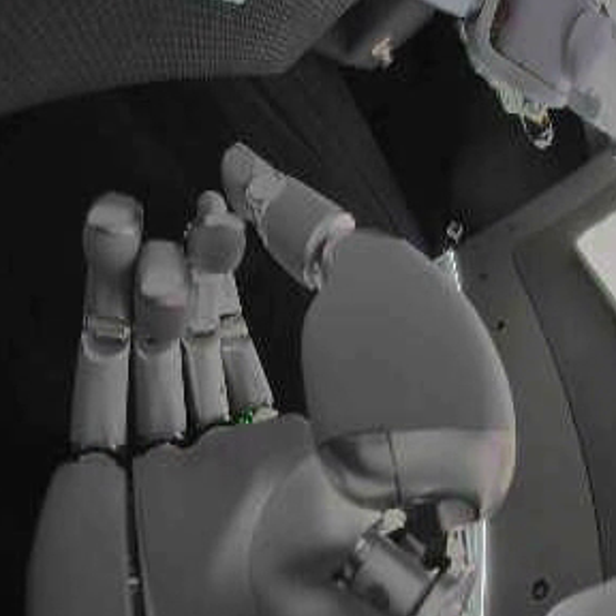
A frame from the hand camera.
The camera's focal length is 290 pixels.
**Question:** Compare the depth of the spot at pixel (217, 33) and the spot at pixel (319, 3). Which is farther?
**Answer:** the spot at pixel (319, 3)

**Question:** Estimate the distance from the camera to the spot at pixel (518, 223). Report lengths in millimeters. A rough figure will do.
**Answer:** approximately 2355 millimeters

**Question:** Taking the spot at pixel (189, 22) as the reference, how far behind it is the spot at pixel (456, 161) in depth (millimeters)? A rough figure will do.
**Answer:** approximately 2402 millimeters

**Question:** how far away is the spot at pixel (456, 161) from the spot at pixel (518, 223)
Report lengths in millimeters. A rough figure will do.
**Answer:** approximately 812 millimeters

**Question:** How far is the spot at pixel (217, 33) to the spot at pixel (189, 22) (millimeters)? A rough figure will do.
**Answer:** approximately 66 millimeters

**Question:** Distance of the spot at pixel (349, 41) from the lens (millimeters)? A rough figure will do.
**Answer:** approximately 1257 millimeters

